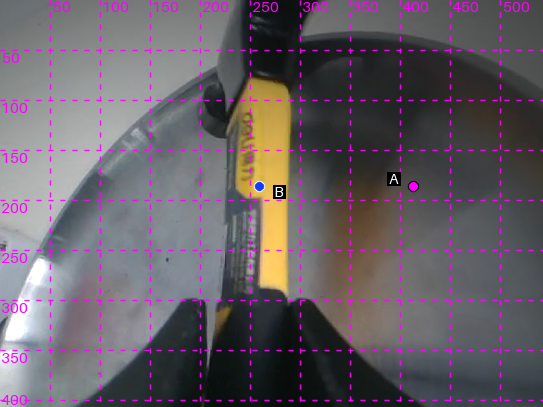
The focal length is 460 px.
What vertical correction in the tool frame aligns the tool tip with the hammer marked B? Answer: Up: 4.0 cm.
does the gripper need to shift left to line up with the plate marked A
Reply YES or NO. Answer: NO.
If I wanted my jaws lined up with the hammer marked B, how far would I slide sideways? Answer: Right: 0.2 cm.
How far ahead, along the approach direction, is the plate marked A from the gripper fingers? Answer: 4.5 cm.
